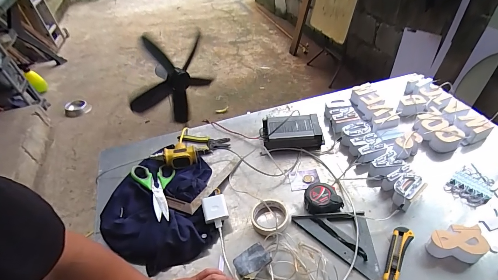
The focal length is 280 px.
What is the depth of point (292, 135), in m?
0.83
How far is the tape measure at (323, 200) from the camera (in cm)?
69.4
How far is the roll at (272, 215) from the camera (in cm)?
66.3
